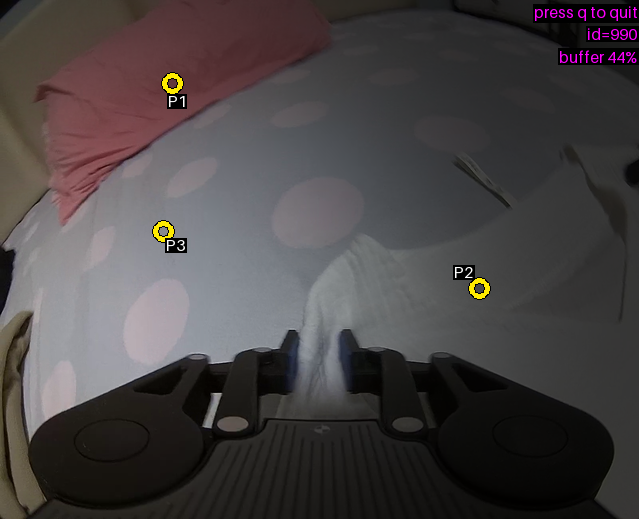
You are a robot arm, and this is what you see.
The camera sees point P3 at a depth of 10.8 inches.
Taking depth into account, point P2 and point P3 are 11.1 inches apart.
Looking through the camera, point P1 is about 18.9 inches away.
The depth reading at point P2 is 5.8 inches.
